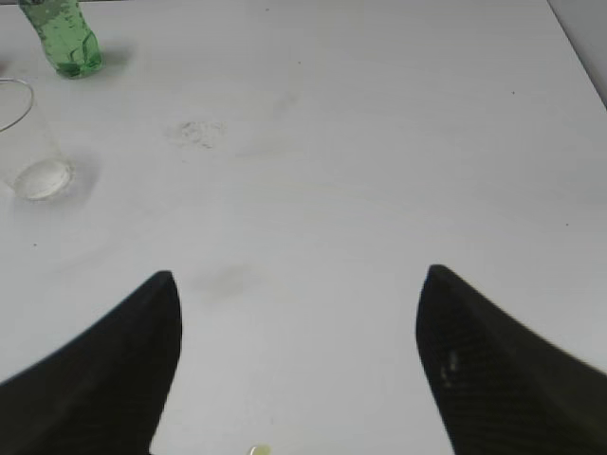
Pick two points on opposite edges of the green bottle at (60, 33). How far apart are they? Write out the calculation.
Actual size ≈ 5.3 cm
Endpoints: (41, 43), (85, 21)
Apparent size = √((85 − 41)² + (43 − 21)²) = 49 px
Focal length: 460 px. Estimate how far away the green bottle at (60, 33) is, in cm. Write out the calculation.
Depth = focal length × actual size / apparent size = 460 × 5.3 / 49 = 49.8 cm
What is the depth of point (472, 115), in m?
0.49
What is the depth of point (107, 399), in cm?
7.6
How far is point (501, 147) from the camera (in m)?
0.46
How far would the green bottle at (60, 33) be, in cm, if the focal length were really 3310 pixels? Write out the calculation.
Depth = focal length × actual size / apparent size = 3310 × 5.3 / 49 = 358.0 cm
